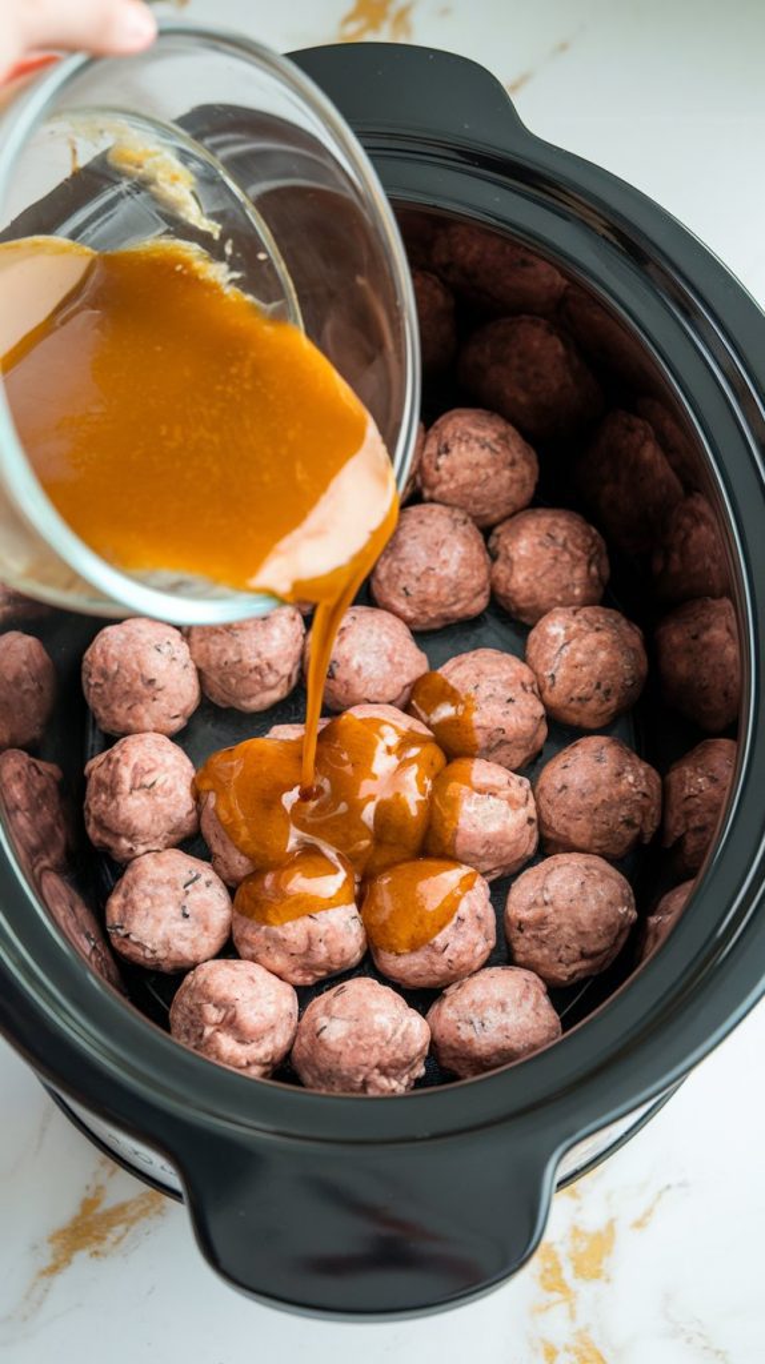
### Which lies at a shorter distance from the camera: the slow cooker handle at column 367, row 1215 or pixel column 391, row 81? Reply in plain English.
Looks like the slow cooker handle at column 367, row 1215.

### please estimate depth for pixel column 72, row 263
Reply in plain English.
Roughly 662 mm from the viewpoint.

### Checking: how far is pixel column 249, row 173 from my camera right now? Reply in plain English.
Close to 667 mm.

### What is the distance between the slow cooker handle at column 367, row 1215 and pixel column 85, row 685, measured point to point? Reply in plain English.
My estimate is 259 mm.

### Estimate the camera's range to pixel column 85, row 685. Reply in plain English.
I'd say 777 mm.

